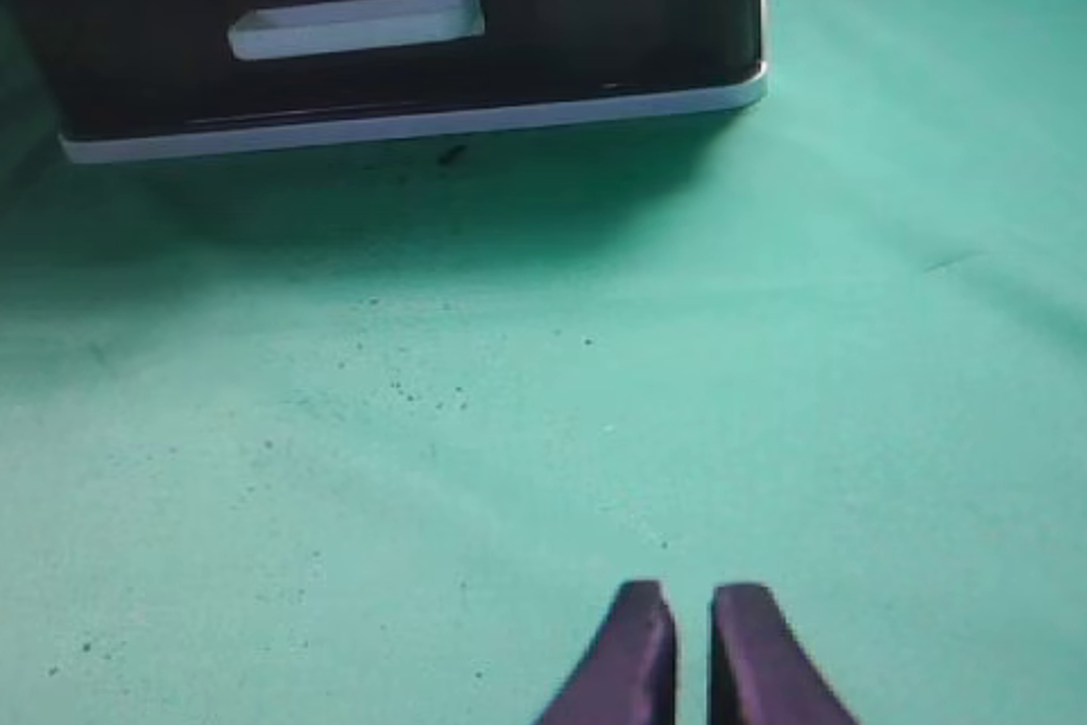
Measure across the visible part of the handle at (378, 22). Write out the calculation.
Actual size ≈ 10.0 cm
Edge pixels: (229, 38), (481, 12)
Size in the image = sqrt((481 - 229)^2 + (38 - 12)^2) = 253 px
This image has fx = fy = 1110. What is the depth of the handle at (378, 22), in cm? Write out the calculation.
Depth = focal length * actual size / size in the image = 1110 * 10.0 / 253 = 43.9 cm
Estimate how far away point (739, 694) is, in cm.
9.1
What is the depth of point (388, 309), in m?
0.389
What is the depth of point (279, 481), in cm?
32.5
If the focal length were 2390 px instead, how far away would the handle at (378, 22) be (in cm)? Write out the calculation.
Depth = focal length * actual size / size in the image = 2390 * 10.0 / 253 = 94.5 cm
